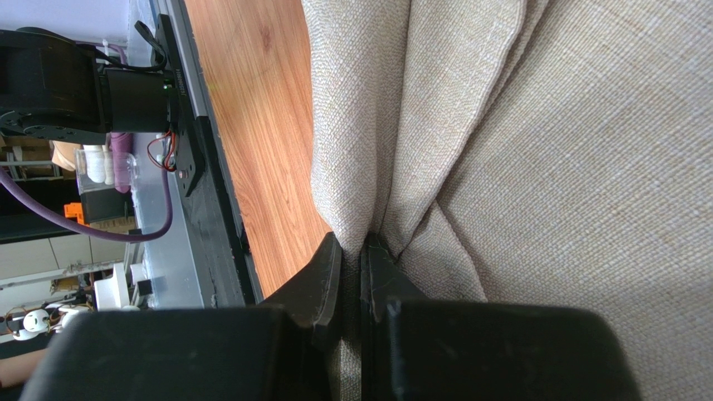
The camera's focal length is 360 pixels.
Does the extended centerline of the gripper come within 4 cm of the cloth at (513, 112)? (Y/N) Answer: N
